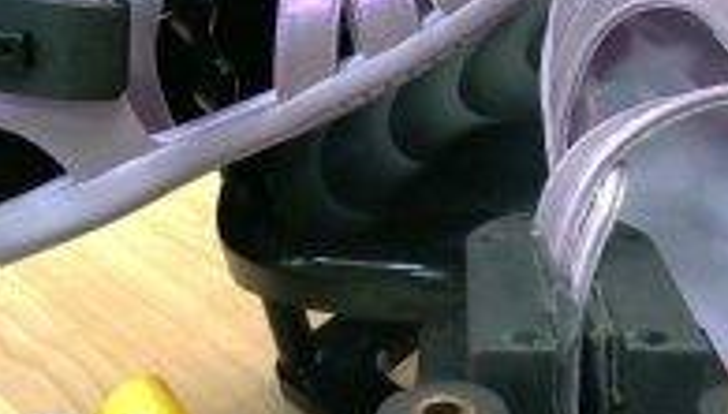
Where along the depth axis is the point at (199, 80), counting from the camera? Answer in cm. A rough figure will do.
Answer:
29 centimetres or so.
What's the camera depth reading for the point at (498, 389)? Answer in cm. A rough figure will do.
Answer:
Somewhere near 8 centimetres.
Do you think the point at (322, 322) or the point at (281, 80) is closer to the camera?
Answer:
The point at (281, 80) is nearer.
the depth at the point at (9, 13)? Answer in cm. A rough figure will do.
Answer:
I'd estimate 20 centimetres.
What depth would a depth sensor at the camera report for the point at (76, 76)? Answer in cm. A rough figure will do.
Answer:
20 centimetres or so.
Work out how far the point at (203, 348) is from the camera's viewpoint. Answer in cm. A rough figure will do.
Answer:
I'd estimate 41 centimetres.
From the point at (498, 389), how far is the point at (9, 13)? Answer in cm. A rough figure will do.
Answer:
About 16 centimetres.
